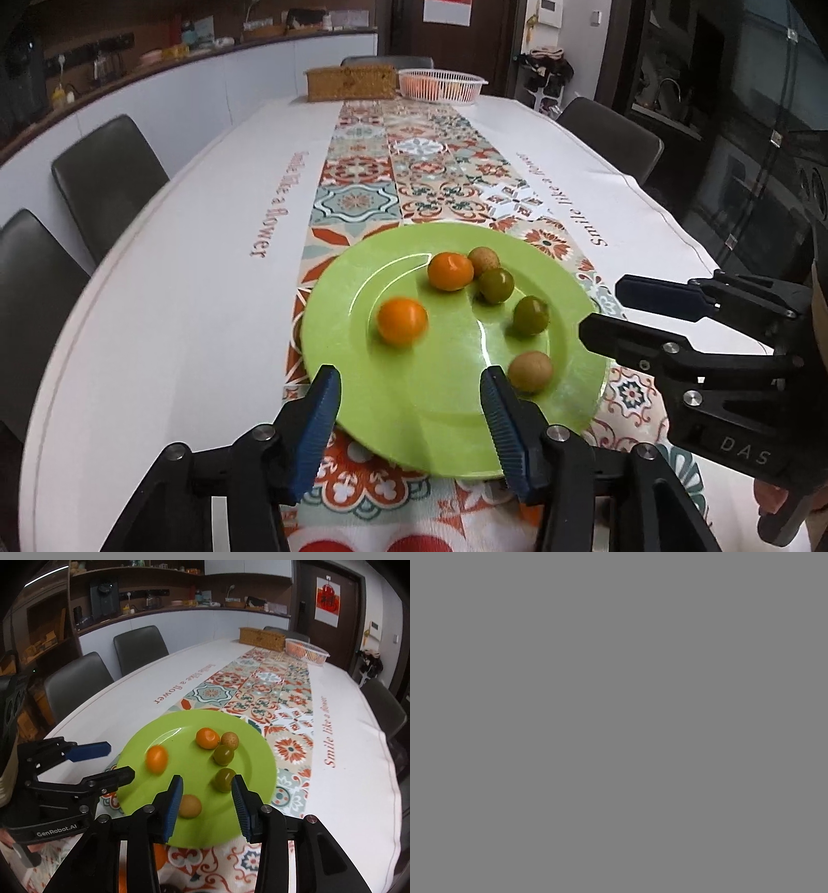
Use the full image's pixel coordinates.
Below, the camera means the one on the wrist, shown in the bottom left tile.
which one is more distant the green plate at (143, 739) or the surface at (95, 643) the surface at (95, 643)
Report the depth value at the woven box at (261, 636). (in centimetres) approximately 68.6 centimetres
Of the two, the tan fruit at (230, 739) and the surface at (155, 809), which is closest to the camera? the surface at (155, 809)
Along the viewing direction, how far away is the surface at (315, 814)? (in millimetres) approximately 155 millimetres
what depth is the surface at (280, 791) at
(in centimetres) approximately 18.5 centimetres
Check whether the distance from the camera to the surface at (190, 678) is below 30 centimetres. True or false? false
